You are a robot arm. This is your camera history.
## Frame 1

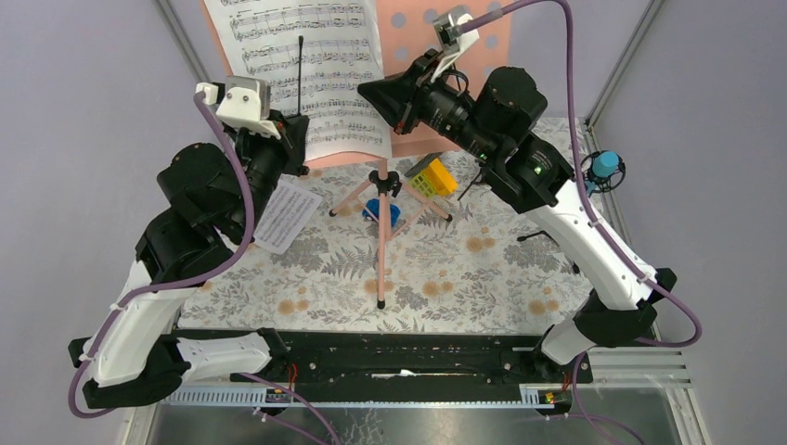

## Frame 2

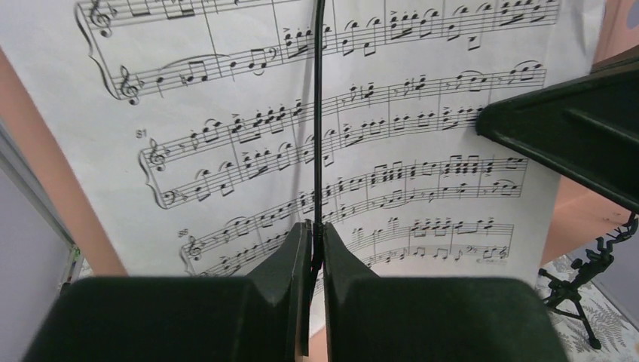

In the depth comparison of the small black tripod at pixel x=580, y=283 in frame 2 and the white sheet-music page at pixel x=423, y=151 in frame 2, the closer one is the white sheet-music page.
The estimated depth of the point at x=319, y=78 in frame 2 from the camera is 132 mm.
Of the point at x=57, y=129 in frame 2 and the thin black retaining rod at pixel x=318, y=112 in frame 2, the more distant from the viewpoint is the thin black retaining rod at pixel x=318, y=112 in frame 2.
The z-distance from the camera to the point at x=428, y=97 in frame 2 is 152 mm.
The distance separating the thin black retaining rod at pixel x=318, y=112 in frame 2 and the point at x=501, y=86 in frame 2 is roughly 87 mm.
